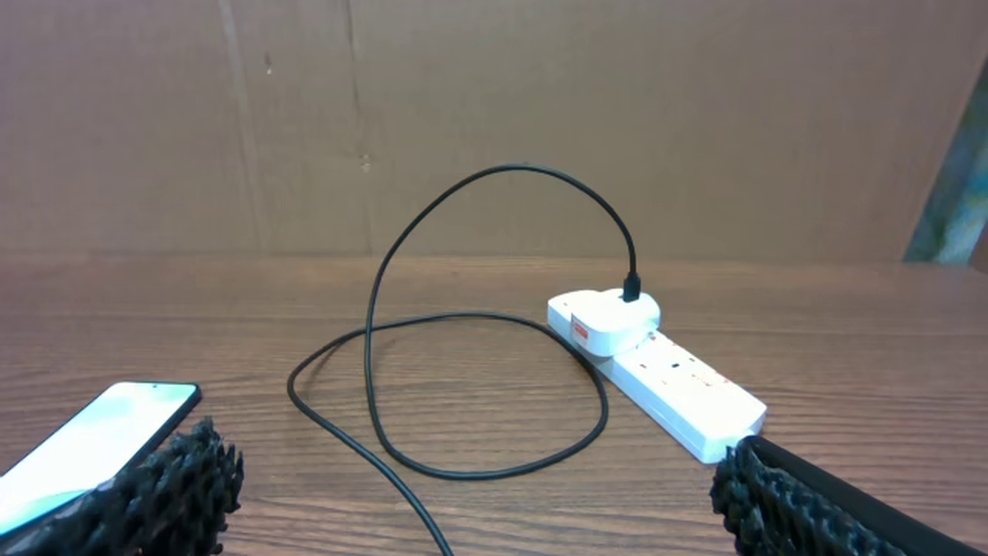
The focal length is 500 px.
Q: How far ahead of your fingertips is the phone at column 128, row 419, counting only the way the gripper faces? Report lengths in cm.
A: 20.9 cm
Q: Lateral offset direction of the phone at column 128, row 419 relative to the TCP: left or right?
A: left
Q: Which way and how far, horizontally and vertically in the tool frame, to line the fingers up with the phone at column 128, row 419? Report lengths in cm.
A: left 26.2 cm, then down 17.2 cm
